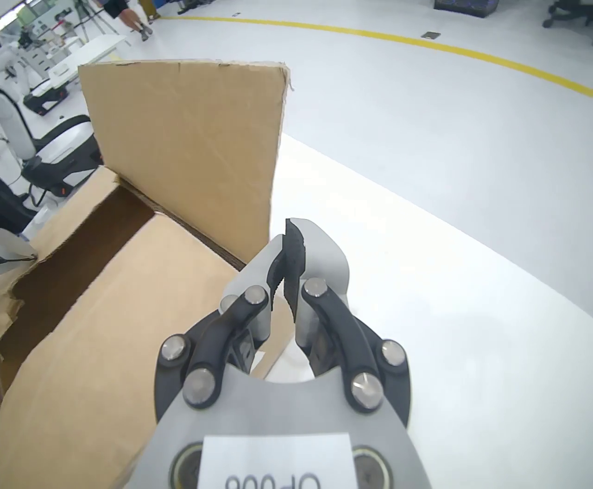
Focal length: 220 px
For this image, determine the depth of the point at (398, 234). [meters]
It's about 0.302 meters away.
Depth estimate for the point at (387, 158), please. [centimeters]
About 110.9 centimeters.
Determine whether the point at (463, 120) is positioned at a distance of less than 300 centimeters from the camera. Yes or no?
yes
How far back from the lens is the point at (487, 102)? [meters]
I'd say 1.108 meters.
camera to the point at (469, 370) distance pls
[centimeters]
Approximately 21.4 centimeters.
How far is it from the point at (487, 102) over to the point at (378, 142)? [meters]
Estimated: 0.663 meters.
